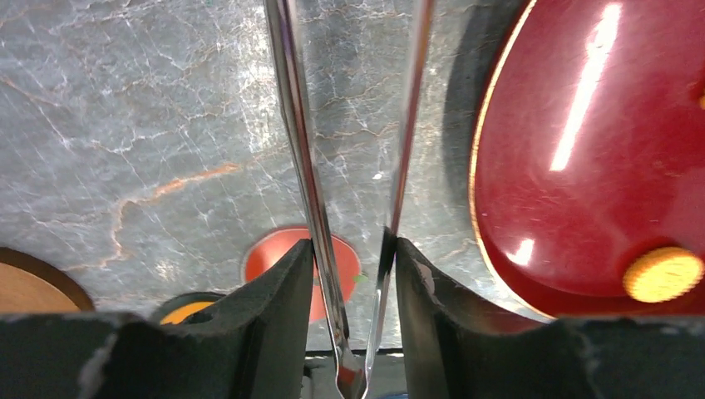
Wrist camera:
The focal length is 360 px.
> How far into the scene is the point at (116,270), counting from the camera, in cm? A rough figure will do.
approximately 24 centimetres
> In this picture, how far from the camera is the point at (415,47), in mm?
approximately 172 millimetres
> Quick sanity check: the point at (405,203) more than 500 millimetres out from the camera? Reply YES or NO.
NO
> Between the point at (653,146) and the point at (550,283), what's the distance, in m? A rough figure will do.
approximately 0.11 metres
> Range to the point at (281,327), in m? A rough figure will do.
approximately 0.08 metres
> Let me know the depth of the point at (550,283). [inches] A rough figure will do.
approximately 10 inches
